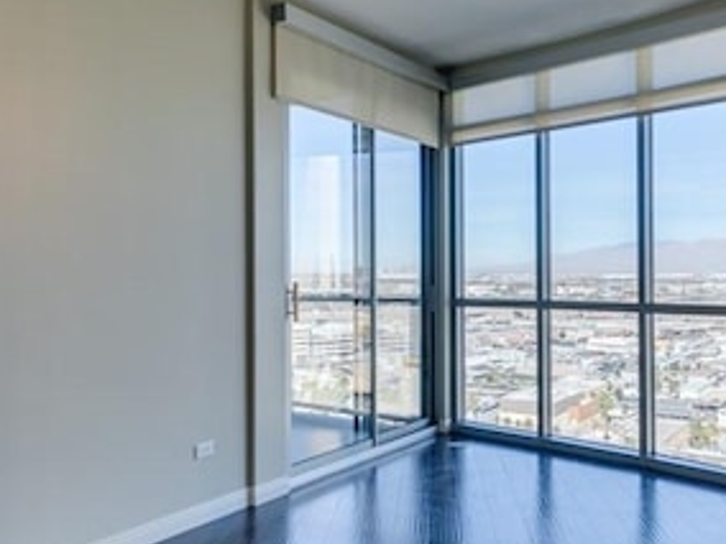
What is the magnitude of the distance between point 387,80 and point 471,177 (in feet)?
3.49

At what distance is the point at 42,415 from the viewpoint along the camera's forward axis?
2986 mm

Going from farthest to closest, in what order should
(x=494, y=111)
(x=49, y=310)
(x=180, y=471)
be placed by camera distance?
(x=494, y=111) → (x=180, y=471) → (x=49, y=310)

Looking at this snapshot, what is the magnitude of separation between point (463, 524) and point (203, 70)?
8.93ft

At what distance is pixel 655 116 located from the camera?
424cm

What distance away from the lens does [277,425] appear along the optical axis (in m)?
4.04

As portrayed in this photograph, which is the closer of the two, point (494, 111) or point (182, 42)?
point (182, 42)

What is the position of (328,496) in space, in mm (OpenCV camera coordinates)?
(-177, 1312, 4031)

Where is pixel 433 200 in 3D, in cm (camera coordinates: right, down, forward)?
(59, -58, 543)

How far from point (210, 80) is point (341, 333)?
1.87 metres

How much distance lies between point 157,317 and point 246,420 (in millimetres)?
835

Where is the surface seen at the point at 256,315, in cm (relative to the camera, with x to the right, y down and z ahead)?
(-57, 24, 392)

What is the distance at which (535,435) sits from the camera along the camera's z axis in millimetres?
4988

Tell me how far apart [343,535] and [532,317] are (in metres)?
2.30

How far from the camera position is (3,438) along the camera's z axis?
2.86 meters

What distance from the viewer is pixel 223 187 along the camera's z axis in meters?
3.77

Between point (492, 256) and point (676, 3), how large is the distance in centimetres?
217

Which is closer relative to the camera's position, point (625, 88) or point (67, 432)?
point (67, 432)

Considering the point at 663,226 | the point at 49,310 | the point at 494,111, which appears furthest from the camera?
the point at 494,111

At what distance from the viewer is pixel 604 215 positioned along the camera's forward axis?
4542 mm

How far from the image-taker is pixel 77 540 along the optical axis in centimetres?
311

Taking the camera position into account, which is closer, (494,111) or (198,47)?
(198,47)

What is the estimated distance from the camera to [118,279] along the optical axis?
10.7 feet
